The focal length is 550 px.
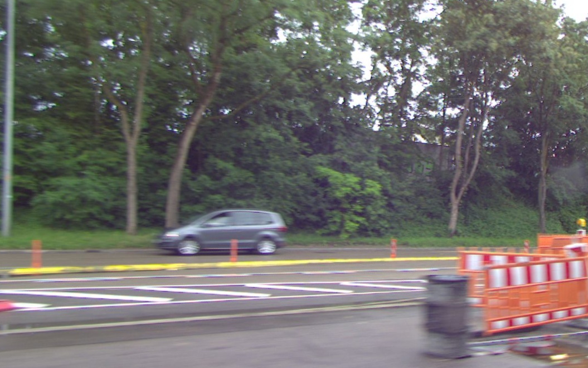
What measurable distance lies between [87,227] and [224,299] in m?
15.7

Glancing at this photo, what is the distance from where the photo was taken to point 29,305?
8.63 m

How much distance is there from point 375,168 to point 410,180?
18.3 ft

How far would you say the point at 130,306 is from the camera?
28.9 ft

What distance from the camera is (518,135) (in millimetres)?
38950

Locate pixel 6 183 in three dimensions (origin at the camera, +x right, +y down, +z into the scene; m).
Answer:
(-10.41, 0.03, 21.51)

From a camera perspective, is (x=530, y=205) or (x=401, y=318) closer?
(x=401, y=318)

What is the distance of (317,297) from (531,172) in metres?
32.4

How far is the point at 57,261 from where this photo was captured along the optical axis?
1541cm

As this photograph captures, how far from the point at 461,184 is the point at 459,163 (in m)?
5.78

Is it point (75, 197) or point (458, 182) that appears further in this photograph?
point (458, 182)

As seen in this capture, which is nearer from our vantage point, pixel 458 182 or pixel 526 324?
pixel 526 324

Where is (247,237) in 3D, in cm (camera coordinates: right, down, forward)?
(-170, 195, 2078)

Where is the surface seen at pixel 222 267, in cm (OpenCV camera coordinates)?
(-184, 211, 1459)

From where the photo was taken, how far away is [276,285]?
11.0 metres

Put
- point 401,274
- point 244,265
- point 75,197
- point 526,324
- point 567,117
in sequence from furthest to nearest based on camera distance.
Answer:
point 567,117 → point 75,197 → point 244,265 → point 401,274 → point 526,324

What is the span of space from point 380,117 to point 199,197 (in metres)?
13.2

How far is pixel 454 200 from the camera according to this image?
3004 centimetres

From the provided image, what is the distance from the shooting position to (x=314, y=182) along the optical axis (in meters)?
31.5

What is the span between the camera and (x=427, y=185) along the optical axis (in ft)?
111

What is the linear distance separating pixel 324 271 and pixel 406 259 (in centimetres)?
521

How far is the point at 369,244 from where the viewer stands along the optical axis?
26.1 m

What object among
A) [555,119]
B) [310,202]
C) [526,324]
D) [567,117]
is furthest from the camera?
[555,119]
